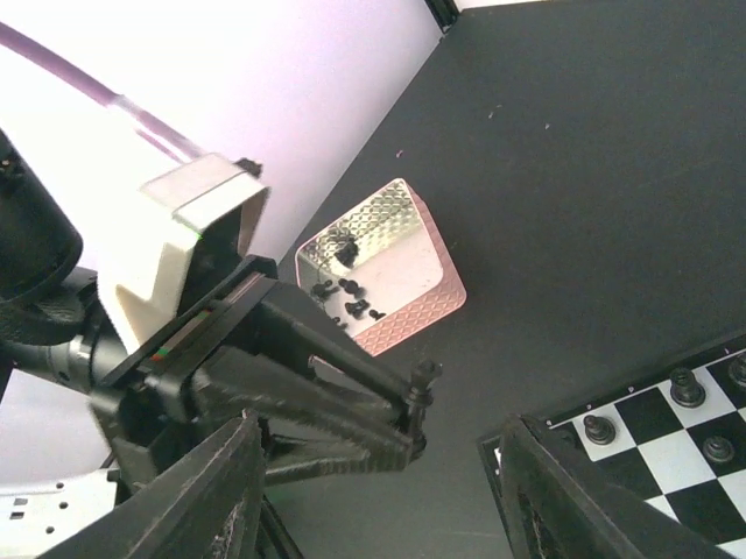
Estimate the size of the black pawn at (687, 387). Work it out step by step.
Real size ≈ 2.4 cm
Endpoints: (687, 369), (687, 407)
Size in pixels = 407 - 369 = 38 px
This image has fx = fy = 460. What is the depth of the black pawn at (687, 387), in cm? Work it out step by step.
Distance from the camera = focal length × real size / size in pixels = 460 × 2.4 / 38 = 29.1 cm
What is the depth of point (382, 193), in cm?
55.2
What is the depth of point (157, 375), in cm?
15.4
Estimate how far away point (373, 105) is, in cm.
77.6
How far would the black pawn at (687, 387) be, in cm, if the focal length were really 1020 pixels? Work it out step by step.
Distance from the camera = focal length × real size / size in pixels = 1020 × 2.4 / 38 = 64.4 cm
